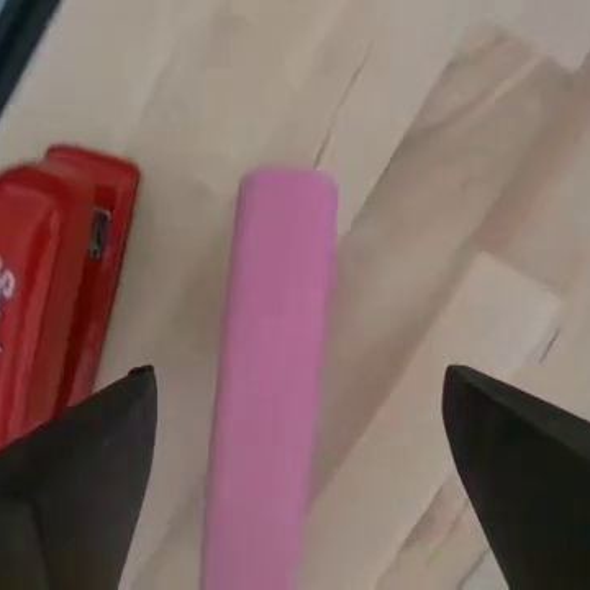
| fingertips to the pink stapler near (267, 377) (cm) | 4.6 |
